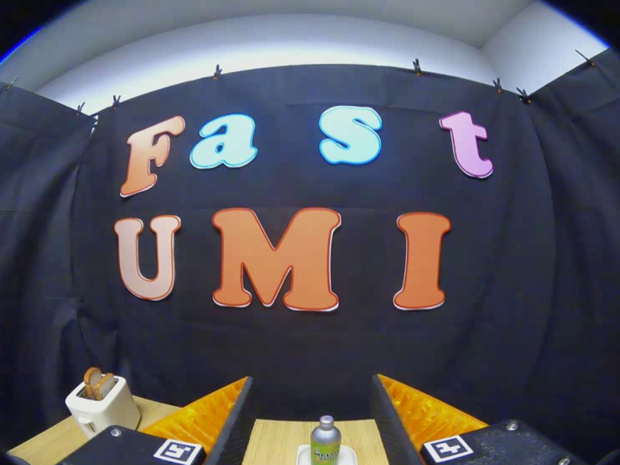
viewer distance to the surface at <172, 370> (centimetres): 74.5
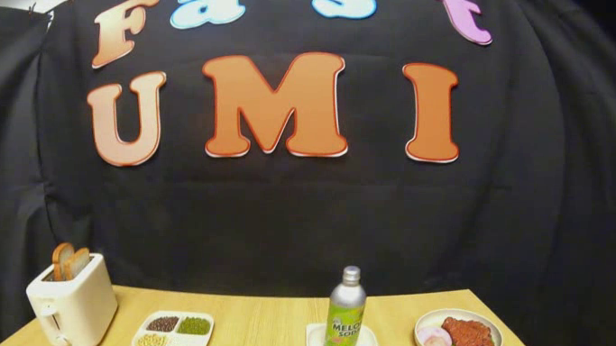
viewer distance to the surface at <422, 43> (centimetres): 69.2
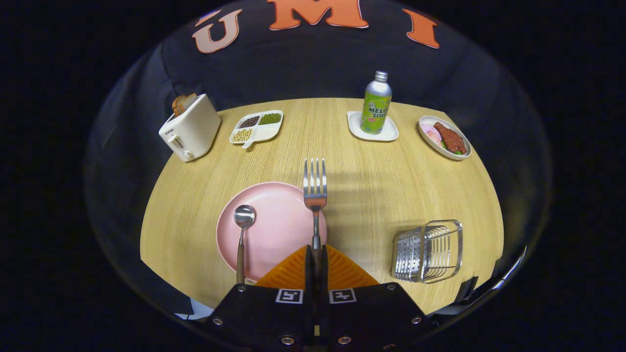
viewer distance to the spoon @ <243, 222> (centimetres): 27.4
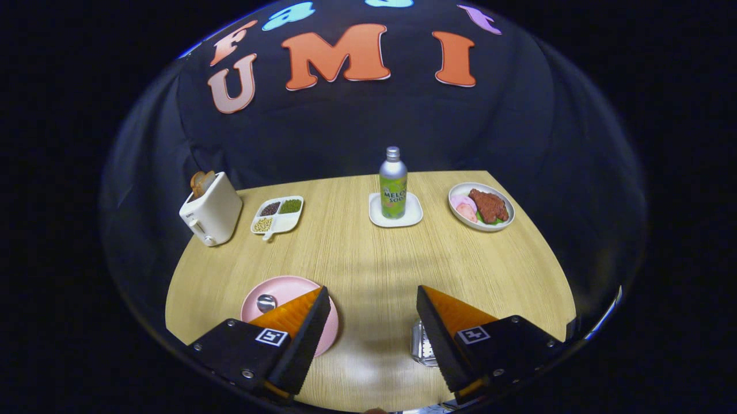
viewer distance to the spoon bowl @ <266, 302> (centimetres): 29.1
